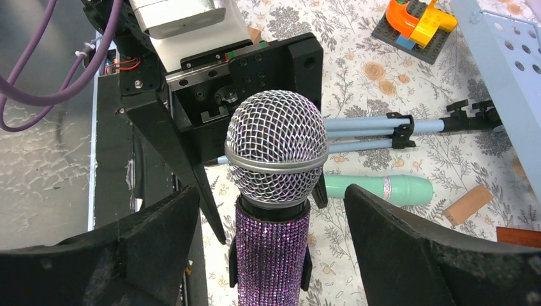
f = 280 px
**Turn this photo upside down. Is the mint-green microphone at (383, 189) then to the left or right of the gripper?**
Left.

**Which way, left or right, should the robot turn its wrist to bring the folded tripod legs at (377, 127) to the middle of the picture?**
Right.

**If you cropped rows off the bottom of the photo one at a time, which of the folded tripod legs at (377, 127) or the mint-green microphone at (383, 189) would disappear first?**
The mint-green microphone.

